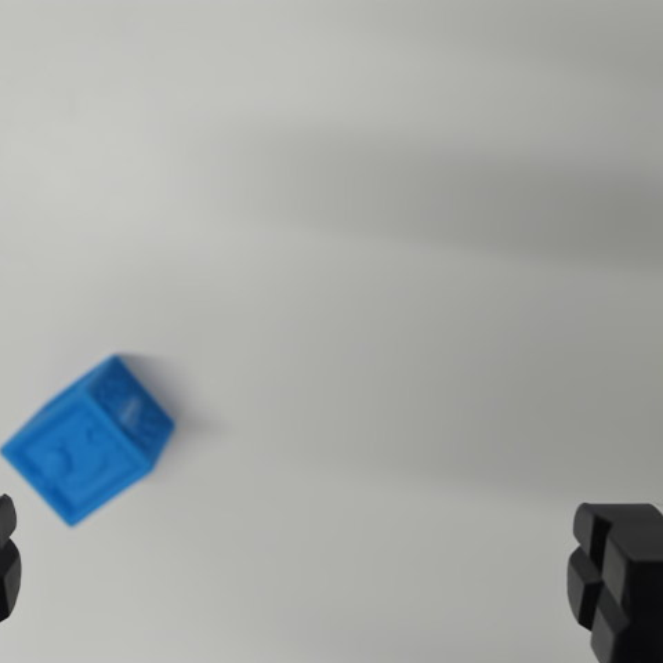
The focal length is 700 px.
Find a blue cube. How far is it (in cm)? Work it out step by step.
Location: (97, 438)
Endpoints: (36, 490), (149, 394)
Apparent size = sqrt((149 - 36)**2 + (490 - 394)**2) = 148 px
True size ~ 7.3 cm
Distance from the camera = focal length * true size / apparent size = 700 * 7.3 / 148 = 34.5 cm
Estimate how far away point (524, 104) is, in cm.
34.0
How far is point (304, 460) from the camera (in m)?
0.395
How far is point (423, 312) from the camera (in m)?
0.370
